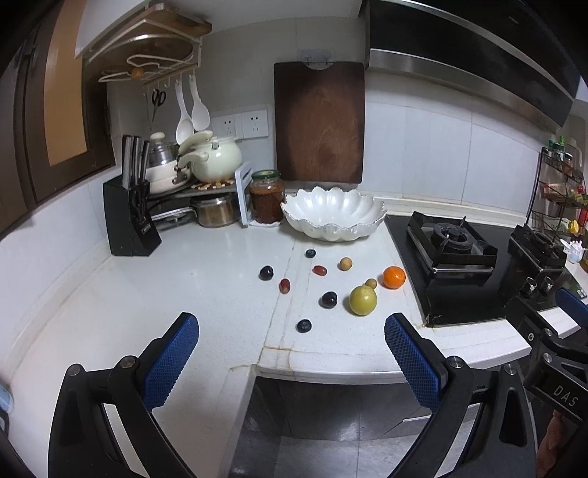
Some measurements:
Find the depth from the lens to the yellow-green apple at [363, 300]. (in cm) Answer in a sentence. The depth at the yellow-green apple at [363, 300] is 33.3 cm.
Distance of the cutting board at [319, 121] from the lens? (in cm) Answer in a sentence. The range from the camera to the cutting board at [319, 121] is 58.3 cm.
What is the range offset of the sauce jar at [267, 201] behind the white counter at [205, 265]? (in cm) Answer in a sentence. With the white counter at [205, 265] set to zero depth, the sauce jar at [267, 201] sits at 11.4 cm.
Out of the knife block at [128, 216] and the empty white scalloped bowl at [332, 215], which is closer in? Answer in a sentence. Comparing the knife block at [128, 216] with the empty white scalloped bowl at [332, 215], the nearer to the camera is the knife block.
